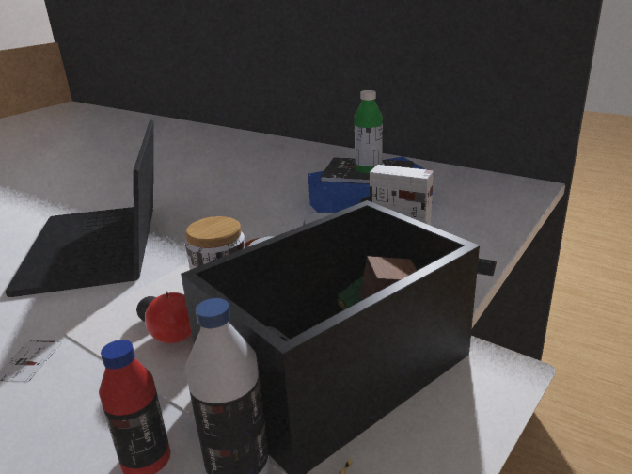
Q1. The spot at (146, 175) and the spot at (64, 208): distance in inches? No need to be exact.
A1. About 14 inches apart.

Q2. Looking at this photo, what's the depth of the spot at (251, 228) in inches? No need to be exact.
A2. Maybe 45 inches.

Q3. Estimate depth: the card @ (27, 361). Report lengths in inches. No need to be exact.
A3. Looks like 31 inches.

